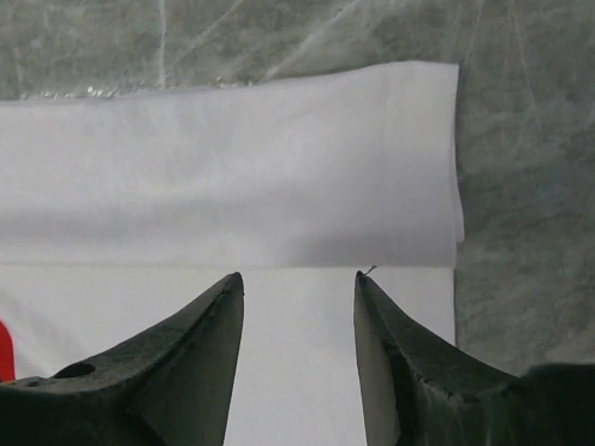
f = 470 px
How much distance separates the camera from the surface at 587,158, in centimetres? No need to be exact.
19 centimetres or so.
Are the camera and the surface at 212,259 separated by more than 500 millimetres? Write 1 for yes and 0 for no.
0
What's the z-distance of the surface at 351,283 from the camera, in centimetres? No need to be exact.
About 21 centimetres from the camera.
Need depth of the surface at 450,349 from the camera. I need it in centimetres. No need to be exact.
About 9 centimetres.
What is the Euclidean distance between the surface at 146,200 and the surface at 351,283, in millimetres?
Close to 99 millimetres.
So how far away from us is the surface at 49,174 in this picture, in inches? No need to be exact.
Roughly 9 inches.
